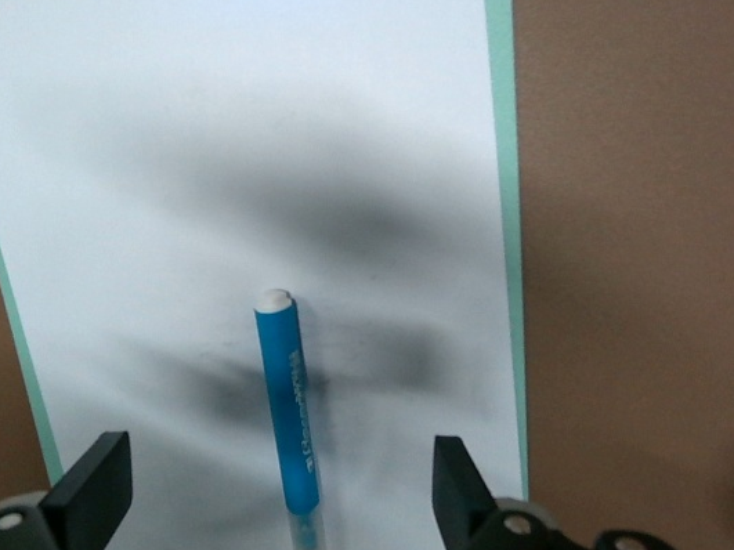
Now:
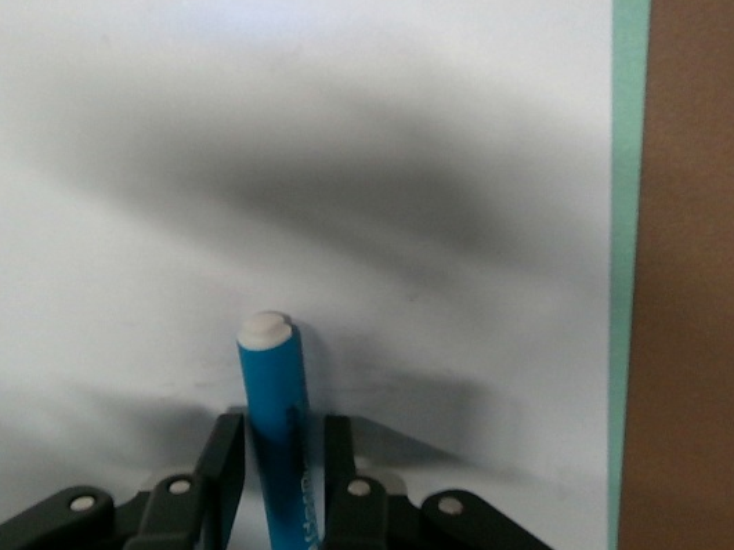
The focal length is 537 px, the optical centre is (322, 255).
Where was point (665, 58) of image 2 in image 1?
[528, 115]
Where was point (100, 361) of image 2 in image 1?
[156, 329]
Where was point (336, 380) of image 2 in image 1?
[324, 336]
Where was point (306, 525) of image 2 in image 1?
[303, 442]
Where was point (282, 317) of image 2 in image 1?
[285, 292]
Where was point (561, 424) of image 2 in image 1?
[481, 363]
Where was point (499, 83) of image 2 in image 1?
[424, 132]
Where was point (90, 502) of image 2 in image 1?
on the gripper
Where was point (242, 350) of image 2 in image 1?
[258, 314]
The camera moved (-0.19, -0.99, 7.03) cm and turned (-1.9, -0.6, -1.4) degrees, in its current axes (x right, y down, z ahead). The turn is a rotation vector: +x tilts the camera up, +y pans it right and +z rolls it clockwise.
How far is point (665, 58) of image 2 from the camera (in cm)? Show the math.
In image 1: (528, 115)
Lens distortion: small
Corrected for the turn = (528, 115) rotated by (1.9, 0.6, 1.4) degrees = (540, 100)
Shift in x = 540 − 665 = -125 px
Pixels from centre = 540 − 322 = 218 px
Depth = (focal length × move right − pixels from centre × move ahead) ÷ shift = (537 × (-0.19) − 218 × 7.03) ÷ (-125) = (-102.03 − 1532.54) ÷ (-125) = -1634.57 ÷ (-125) = 13.1 cm
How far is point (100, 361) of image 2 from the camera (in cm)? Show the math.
In image 1: (156, 329)
Lens distortion: small
Corrected for the turn = (156, 329) rotated by (1.9, 0.6, 1.4) degrees = (161, 307)
Shift in x = 161 − 100 = 61 px
Pixels from centre = 161 − 322 = -161 px
Depth = (focal length × move right − pixels from centre × move ahead) ÷ shift = (537 × (-0.19) − (-161) × 7.03) ÷ 61 = (-102.03 − (-1131.83)) ÷ 61 = 1029.8 ÷ 61 = 16.9 cm
